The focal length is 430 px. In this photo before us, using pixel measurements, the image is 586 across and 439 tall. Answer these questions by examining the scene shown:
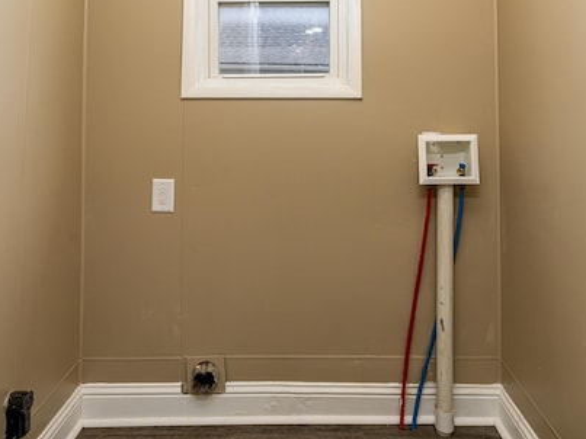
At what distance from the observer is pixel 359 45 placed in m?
1.71

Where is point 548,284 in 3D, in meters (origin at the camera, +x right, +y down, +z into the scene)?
(0.82, 0.21, 1.32)

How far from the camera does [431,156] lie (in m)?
1.68

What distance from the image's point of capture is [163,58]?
176cm

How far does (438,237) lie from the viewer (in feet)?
5.46

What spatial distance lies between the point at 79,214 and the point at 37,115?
0.46 m

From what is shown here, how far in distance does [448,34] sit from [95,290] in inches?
70.8

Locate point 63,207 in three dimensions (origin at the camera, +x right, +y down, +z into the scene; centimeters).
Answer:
(-86, -5, 165)

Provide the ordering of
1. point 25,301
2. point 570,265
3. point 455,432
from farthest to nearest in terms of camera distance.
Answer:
point 455,432
point 25,301
point 570,265

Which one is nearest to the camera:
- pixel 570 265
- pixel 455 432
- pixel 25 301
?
pixel 570 265

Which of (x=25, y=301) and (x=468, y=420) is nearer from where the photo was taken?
(x=25, y=301)

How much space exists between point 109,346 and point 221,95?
1.13 metres

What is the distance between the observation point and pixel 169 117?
69.6 inches

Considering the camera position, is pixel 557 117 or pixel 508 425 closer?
pixel 557 117

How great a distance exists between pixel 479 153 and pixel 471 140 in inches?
4.1

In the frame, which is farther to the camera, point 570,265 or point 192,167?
point 192,167

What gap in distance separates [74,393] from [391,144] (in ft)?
5.33

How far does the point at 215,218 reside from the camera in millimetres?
1783

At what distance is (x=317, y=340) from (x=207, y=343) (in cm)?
46

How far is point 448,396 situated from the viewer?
1676 millimetres

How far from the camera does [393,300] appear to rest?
1755mm

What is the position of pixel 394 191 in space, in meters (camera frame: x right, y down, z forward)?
(0.42, -0.12, 1.73)

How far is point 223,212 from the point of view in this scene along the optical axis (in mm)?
1781
